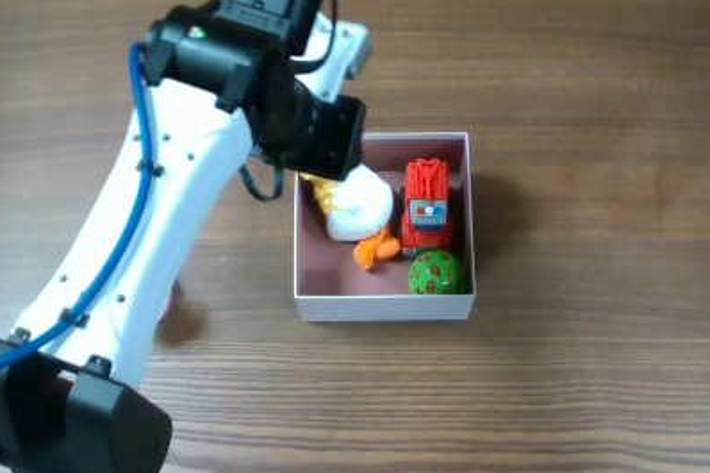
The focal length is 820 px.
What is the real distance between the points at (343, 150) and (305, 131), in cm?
3.9
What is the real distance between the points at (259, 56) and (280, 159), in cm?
18.6
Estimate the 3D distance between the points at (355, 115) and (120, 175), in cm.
24.0
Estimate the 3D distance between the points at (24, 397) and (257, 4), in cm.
29.6
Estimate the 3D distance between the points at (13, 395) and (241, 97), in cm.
21.9
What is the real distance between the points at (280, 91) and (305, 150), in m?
0.123
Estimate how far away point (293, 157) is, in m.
0.666
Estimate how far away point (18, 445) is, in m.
0.462
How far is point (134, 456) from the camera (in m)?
0.466
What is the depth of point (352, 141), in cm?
65.6
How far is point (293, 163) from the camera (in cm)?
67.0
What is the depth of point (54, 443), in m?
0.473
